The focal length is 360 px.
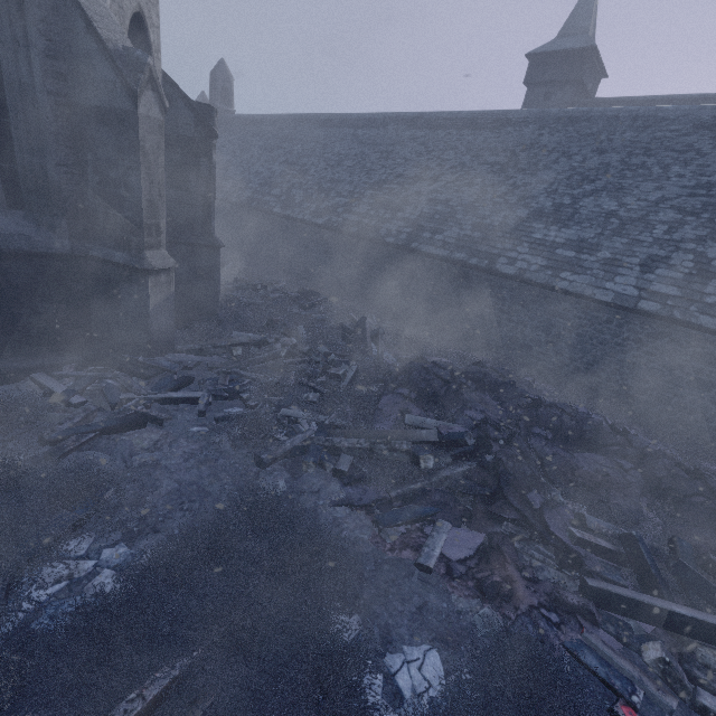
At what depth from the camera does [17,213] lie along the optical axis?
5918 millimetres

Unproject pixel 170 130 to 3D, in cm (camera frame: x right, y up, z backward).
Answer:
(-427, 519, -816)

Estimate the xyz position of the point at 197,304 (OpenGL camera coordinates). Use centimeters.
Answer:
(-442, 146, -987)

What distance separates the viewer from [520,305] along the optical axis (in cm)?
1112

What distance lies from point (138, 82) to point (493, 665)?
8.64 metres

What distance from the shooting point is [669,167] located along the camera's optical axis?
11164 millimetres

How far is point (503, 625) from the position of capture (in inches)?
144

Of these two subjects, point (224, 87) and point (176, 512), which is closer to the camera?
point (176, 512)

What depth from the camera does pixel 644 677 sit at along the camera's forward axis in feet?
11.9

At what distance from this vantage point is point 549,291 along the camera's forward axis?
10.5 metres

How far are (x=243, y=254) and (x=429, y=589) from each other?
20944 mm

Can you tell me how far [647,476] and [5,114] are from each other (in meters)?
11.9

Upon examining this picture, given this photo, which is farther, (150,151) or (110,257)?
(110,257)

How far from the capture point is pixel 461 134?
16.8 m

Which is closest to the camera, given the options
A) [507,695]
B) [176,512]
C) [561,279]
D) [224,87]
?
[507,695]

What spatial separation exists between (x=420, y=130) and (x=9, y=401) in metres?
20.0

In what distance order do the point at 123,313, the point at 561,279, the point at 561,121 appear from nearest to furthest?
the point at 123,313 → the point at 561,279 → the point at 561,121

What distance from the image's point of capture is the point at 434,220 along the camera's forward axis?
44.8ft

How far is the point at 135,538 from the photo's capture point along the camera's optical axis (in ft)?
13.3

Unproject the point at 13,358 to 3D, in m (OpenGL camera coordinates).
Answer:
(-6.02, -0.01, -6.27)

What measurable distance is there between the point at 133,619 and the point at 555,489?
5.55 metres

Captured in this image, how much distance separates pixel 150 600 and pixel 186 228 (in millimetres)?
8303
